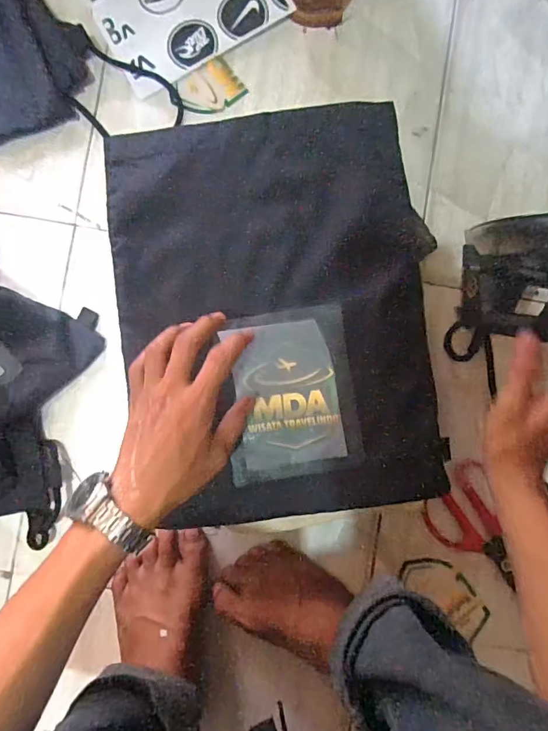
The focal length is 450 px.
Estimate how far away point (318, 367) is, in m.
0.416
